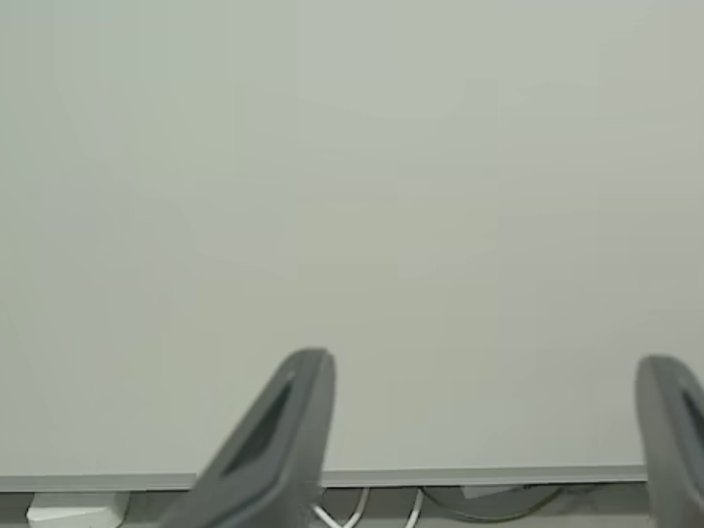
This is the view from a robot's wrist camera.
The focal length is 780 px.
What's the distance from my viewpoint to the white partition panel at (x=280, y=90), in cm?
Estimated at 63.5 centimeters.

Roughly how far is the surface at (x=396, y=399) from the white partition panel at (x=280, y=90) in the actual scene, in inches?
About 11.6 inches, straight-line.

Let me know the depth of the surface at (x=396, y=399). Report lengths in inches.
I'd say 28.7 inches.

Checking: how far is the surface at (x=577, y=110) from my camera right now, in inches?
It's about 23.3 inches away.

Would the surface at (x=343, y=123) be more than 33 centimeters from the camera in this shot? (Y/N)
Y

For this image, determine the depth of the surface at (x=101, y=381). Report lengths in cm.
78.4 centimeters or so.

